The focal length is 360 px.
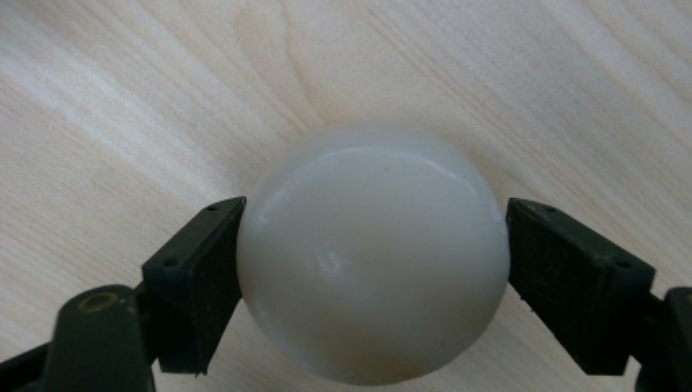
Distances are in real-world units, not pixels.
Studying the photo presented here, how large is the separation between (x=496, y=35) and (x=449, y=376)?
0.378 ft

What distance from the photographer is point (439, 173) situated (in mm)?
72

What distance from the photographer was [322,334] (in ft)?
0.261

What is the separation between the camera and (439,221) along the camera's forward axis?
0.072 meters

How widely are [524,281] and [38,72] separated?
5.71 inches

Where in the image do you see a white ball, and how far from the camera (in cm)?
(371, 262), 7.4 cm

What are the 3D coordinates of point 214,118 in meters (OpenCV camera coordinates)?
(-0.039, -0.023, 0.106)

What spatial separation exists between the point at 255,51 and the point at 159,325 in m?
0.075

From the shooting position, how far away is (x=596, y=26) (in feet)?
0.329

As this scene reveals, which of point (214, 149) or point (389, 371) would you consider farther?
point (214, 149)

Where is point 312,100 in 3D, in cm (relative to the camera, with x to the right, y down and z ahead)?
(-1.0, -2.8, 10.5)

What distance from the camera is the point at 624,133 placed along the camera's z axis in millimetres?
107

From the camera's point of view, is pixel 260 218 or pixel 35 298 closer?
pixel 260 218

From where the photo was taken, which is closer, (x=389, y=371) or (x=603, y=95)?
(x=389, y=371)

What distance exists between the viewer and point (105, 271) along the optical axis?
0.387 feet

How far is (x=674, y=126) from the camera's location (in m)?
0.107

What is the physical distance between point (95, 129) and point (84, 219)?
30 millimetres

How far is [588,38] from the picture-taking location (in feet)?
0.331
